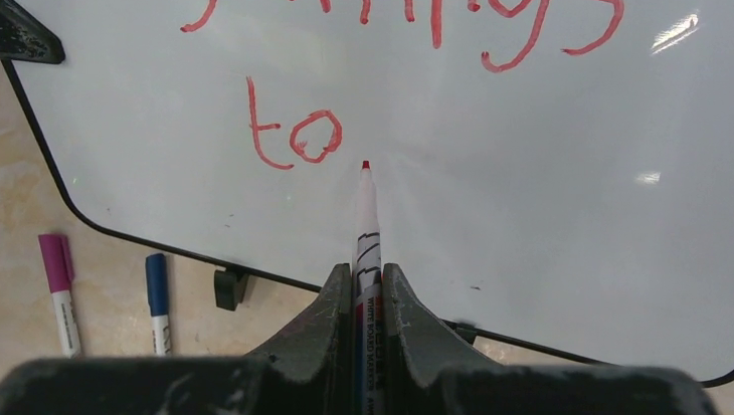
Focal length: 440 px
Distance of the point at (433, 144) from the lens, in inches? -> The camera is 7.6 in from the point at (433, 144).
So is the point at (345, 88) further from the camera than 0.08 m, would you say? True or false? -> True.
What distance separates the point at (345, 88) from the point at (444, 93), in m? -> About 0.043 m, straight-line.
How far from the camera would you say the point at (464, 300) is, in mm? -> 250 mm, roughly.
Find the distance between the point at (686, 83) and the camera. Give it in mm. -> Roughly 152 mm from the viewpoint.
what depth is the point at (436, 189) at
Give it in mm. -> 208 mm from the camera.
